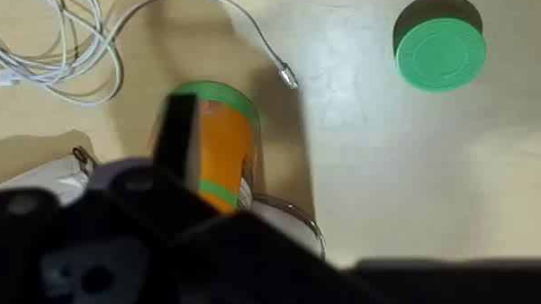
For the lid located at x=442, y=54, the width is 6.9 centimetres.
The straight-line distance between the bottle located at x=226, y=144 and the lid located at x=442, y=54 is 18.2 centimetres.
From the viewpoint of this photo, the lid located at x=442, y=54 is 51.6 centimetres away.
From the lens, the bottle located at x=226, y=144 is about 50.3 centimetres away.
